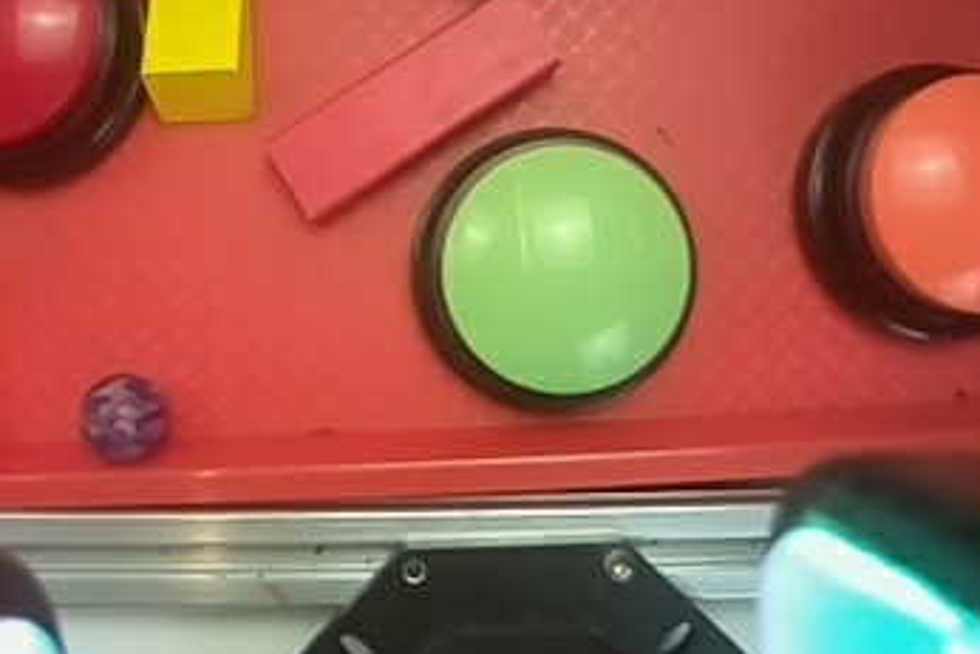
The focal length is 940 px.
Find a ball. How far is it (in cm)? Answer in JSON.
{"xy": [128, 417], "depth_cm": 27.6}
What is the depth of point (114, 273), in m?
0.301
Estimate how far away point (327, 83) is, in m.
0.304
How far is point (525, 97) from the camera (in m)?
0.305
